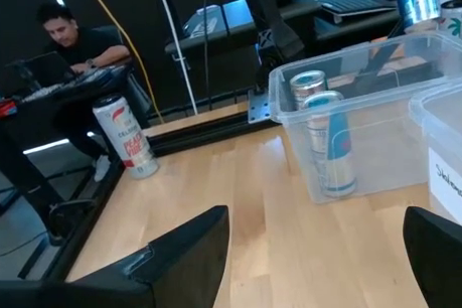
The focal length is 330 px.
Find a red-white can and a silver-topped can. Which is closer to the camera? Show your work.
Red-white can: pixel (112, 112), depth ~ 55.9 cm
Silver-topped can: pixel (307, 82), depth ~ 46.1 cm
Comparison: 46.1 < 55.9
Closer to the camera: silver-topped can
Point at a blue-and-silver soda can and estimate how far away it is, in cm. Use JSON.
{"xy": [327, 126], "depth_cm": 37.5}
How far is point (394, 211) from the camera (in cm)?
40.4
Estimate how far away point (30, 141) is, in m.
3.067
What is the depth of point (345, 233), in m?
0.395
